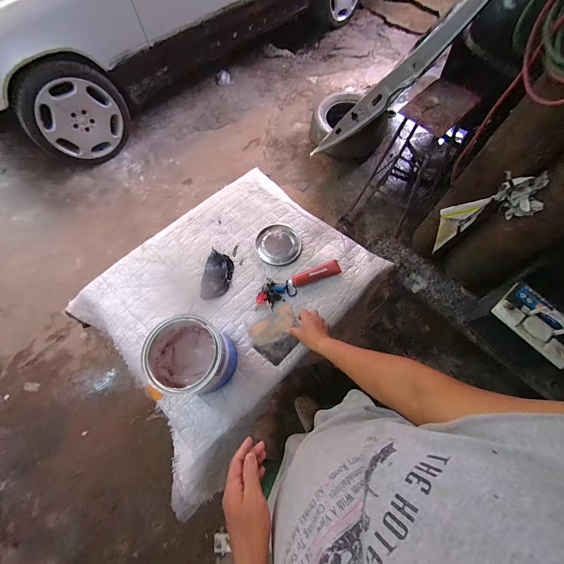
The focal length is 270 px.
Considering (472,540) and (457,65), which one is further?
(457,65)

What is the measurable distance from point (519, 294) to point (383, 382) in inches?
32.62

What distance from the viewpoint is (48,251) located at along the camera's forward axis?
69.36 inches

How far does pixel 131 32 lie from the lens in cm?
176.9

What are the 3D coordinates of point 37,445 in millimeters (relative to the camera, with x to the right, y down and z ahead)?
(-1221, 818, 1336)

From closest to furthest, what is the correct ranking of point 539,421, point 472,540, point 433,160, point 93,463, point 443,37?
point 472,540
point 539,421
point 443,37
point 93,463
point 433,160

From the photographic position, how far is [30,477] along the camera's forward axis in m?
1.289

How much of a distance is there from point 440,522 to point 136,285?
0.867 meters

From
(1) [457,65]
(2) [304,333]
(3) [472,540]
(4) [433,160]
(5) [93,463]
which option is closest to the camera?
(3) [472,540]

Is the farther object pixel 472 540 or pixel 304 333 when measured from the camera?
pixel 304 333

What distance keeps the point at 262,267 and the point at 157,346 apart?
37.5 cm

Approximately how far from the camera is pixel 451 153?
137.4cm

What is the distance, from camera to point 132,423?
4.552 ft

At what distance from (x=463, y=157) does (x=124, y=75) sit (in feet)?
7.479

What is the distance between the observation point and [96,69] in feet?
5.699

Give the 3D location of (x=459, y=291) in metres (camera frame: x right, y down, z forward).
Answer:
(0.788, 0.040, 1.189)

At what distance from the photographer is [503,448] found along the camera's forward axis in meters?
0.217

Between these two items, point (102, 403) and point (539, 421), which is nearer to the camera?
point (539, 421)

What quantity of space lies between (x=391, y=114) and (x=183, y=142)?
5.292 ft

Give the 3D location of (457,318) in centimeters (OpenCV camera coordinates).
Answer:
(73.4, 15.2, 112.0)

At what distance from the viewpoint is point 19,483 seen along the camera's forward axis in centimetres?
127.0

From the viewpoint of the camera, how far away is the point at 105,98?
178.8 cm

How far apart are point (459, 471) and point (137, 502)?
5.469ft
